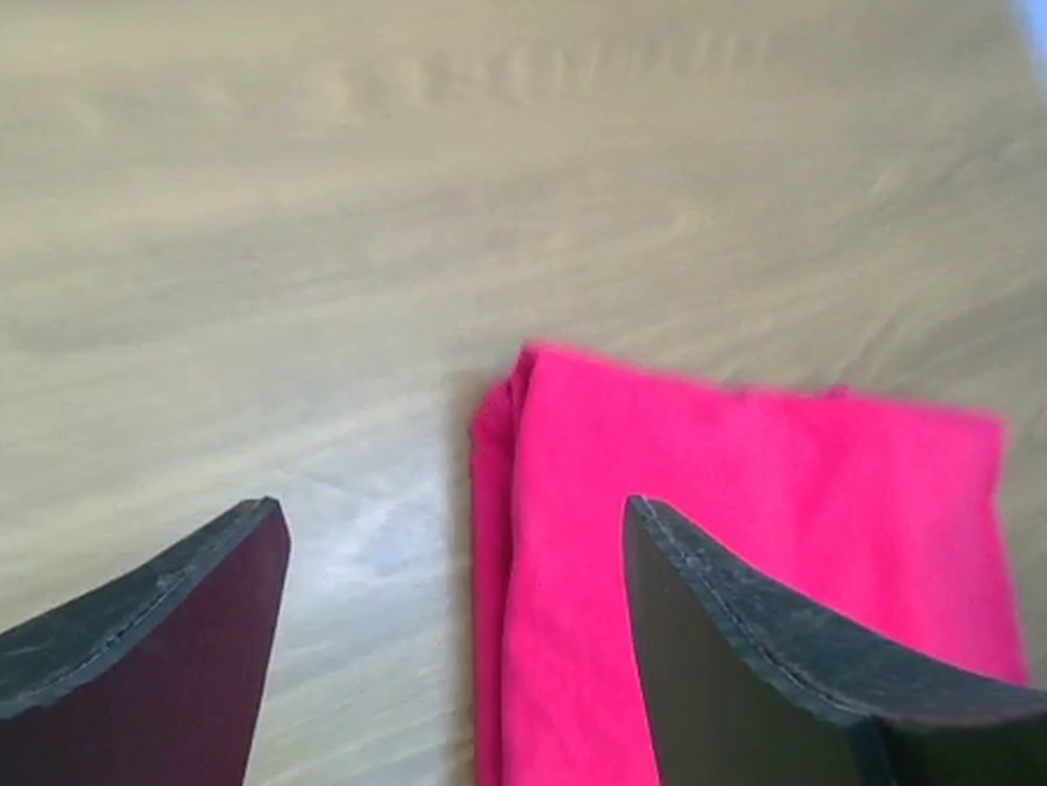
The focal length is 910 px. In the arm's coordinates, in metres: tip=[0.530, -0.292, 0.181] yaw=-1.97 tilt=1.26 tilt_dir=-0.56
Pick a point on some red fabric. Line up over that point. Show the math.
Red fabric: at (856, 495)
Where the gripper would land: (244, 621)
Gap right in the picture ≈ 0.270 m
Gap up in the picture ≈ 0.067 m
Picture right, in the arm's axes = (cos(yaw), sin(yaw)) = (cos(-1.97), sin(-1.97)) = (-0.389, -0.921)
Picture up, in the arm's axes = (-sin(yaw), cos(yaw)) = (0.921, -0.389)
Move = gap right · picture right + gap up · picture up = 0.270 · (-0.389, -0.921) + 0.067 · (0.921, -0.389) = (-0.043, -0.275) m
Goal = tip + move = (0.530, -0.292) + (-0.043, -0.275) = (0.487, -0.567) m
Length of the move = √((-0.043)² + (-0.275)²) = 0.278 m
Lined up before moving (within 0.02 m)? 0.278 ≥ 0.02, so no
